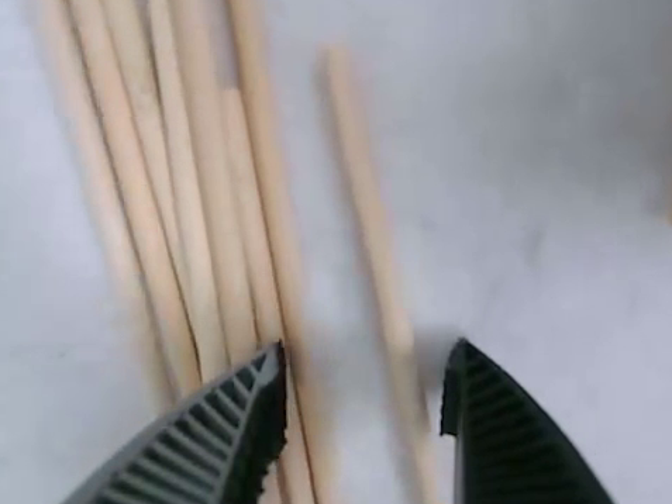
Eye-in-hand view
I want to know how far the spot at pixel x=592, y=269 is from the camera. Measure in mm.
125 mm
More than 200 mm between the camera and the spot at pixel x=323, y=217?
No
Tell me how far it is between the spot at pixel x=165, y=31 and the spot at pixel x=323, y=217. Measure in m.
0.047 m
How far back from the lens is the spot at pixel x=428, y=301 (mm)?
132 mm
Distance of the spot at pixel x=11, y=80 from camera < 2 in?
No
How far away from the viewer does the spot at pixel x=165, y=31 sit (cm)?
12.1 cm
